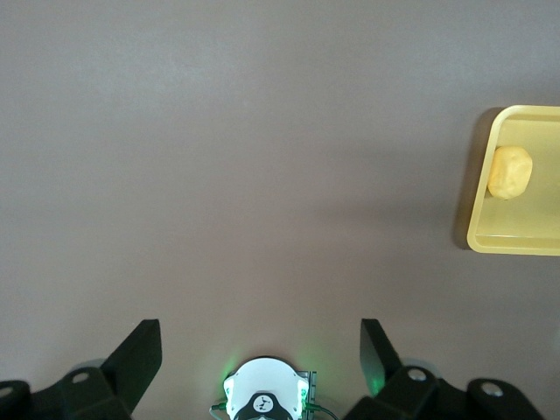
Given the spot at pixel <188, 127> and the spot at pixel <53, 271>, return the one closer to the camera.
spot at pixel <188, 127>
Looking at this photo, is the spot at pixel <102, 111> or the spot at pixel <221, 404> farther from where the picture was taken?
spot at pixel <221, 404>
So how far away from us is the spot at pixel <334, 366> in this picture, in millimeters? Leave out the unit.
731
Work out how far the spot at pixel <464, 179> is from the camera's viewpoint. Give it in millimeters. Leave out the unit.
605
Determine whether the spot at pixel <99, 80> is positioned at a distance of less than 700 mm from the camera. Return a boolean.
true
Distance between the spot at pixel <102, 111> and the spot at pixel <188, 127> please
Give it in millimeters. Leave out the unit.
151
